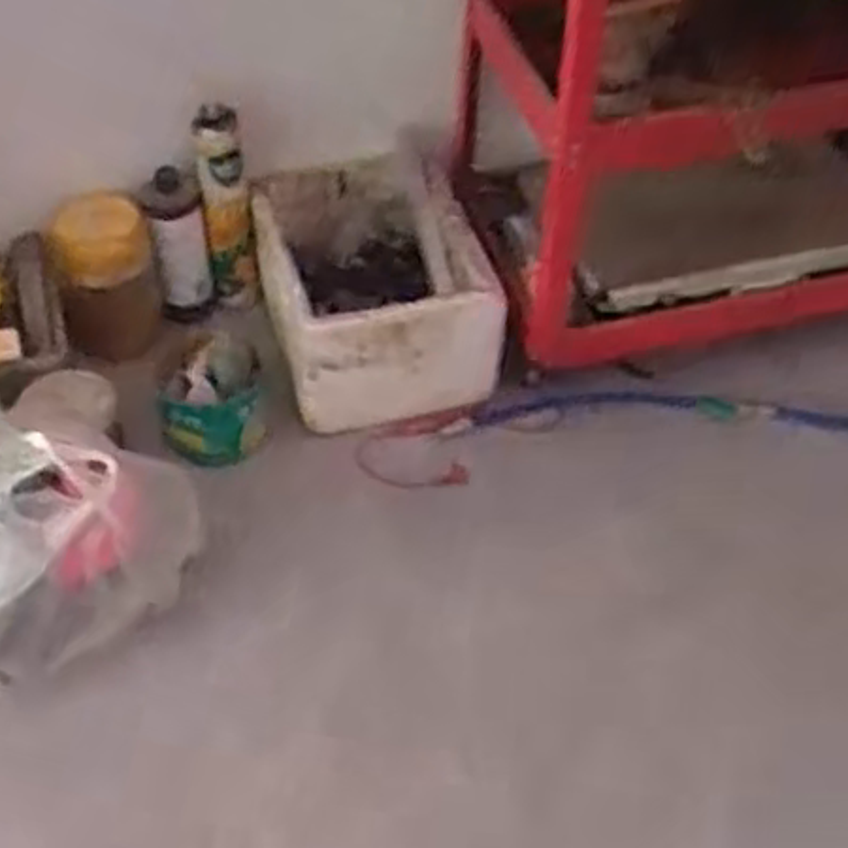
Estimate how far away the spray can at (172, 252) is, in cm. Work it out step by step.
Endpoints: (160, 166), (199, 316)
True size ≈ 20.8 cm
Size in the image = sqrt((199 - 160)^2 + (316 - 166)^2) = 155 px
Focal length ≈ 1210 px
Depth = focal length * true size / size in the image = 1210 * 20.8 / 155 = 162.4 cm
